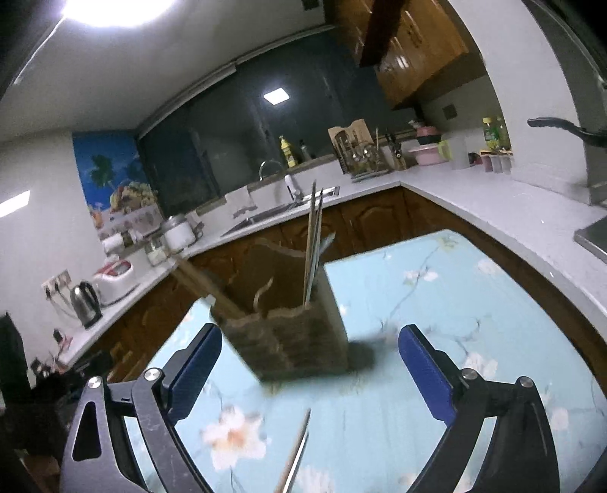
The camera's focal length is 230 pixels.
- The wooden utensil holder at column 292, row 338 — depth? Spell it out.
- Twenty-eight centimetres.
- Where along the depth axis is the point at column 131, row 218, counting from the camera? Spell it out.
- One hundred seventy-three centimetres.
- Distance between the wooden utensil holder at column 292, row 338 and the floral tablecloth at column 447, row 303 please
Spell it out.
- Twenty-four centimetres.
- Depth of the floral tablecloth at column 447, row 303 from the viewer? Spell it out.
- Thirty-one centimetres.
